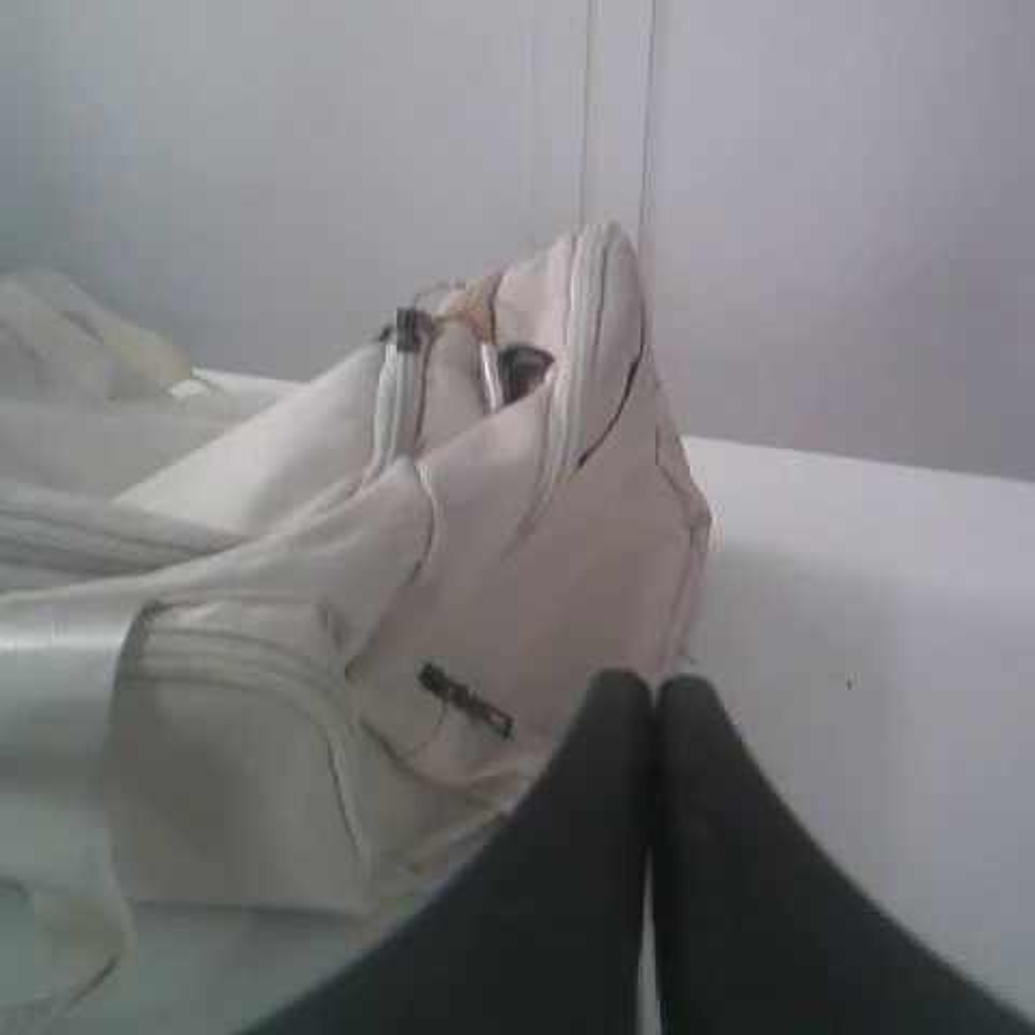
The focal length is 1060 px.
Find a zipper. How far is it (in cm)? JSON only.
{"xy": [227, 658], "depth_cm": 26.3}
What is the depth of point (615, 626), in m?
0.478
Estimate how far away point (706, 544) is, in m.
0.591
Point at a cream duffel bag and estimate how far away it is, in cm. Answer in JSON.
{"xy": [270, 678], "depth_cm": 26.5}
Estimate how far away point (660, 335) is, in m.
1.187
